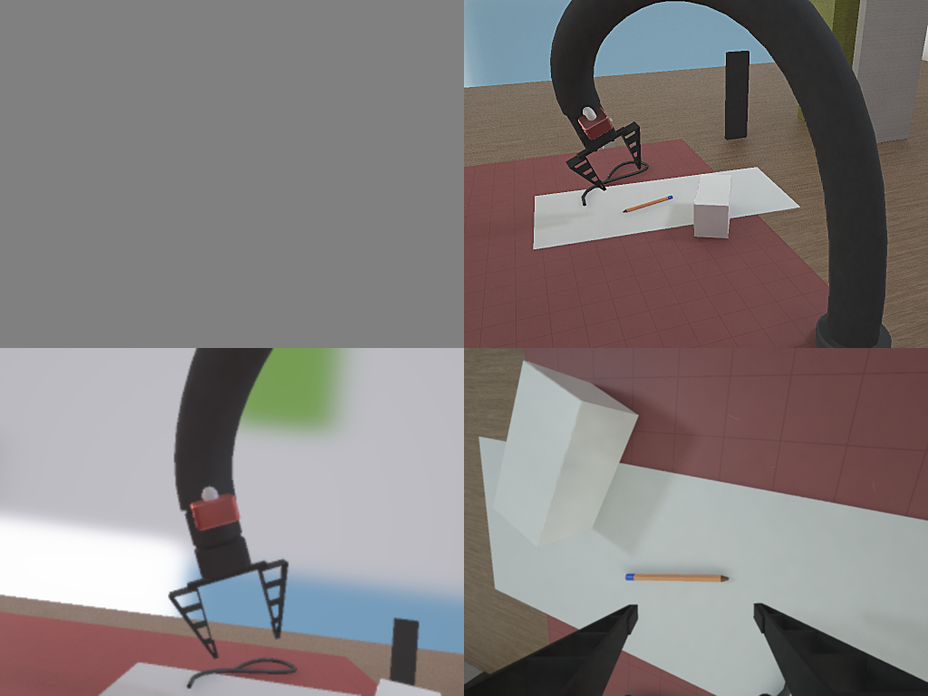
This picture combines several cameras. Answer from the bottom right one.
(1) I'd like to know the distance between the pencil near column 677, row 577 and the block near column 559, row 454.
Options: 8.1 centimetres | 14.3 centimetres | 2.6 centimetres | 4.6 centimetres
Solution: 14.3 centimetres
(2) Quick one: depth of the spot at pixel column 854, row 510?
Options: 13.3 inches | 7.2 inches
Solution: 7.2 inches
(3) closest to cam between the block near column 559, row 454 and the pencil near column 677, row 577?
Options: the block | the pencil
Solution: the block
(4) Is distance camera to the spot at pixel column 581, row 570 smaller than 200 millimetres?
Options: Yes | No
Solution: No
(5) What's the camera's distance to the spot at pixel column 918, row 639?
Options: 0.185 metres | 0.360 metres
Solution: 0.185 metres
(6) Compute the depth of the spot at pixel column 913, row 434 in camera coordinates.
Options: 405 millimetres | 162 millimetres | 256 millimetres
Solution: 162 millimetres
